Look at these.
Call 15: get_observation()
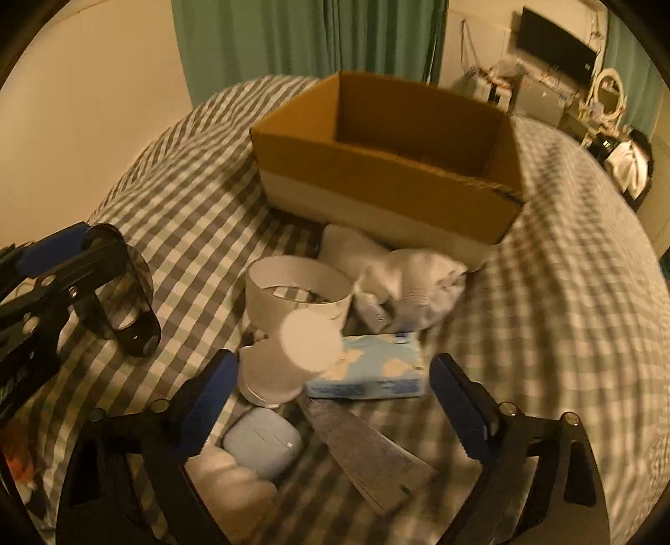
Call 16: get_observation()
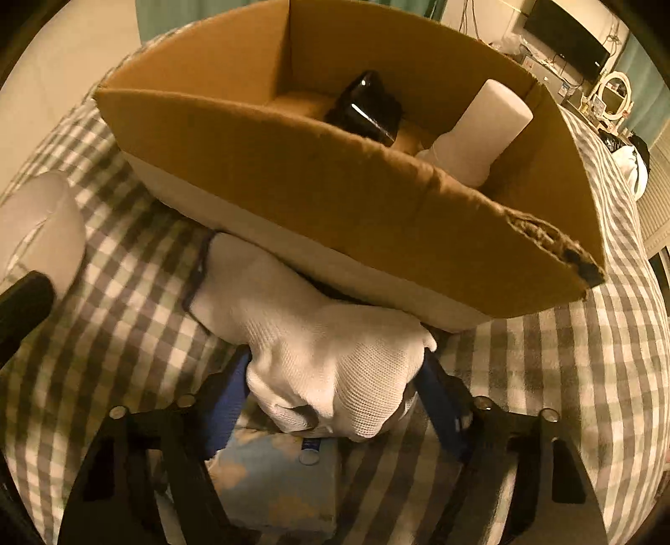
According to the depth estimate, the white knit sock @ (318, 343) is 9.5 cm from the camera.
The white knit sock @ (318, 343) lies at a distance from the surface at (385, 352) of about 2.5 cm.
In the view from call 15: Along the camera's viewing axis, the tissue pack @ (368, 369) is 14.3 cm out.
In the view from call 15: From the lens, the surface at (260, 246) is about 23.0 cm away.
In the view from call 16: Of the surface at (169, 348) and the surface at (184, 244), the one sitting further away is the surface at (184, 244).
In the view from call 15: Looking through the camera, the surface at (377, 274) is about 18.0 cm away.
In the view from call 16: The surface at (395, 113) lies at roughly 16.4 cm from the camera.
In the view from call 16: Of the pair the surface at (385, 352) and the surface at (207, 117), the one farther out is the surface at (385, 352).
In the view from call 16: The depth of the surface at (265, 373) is 9.3 cm.
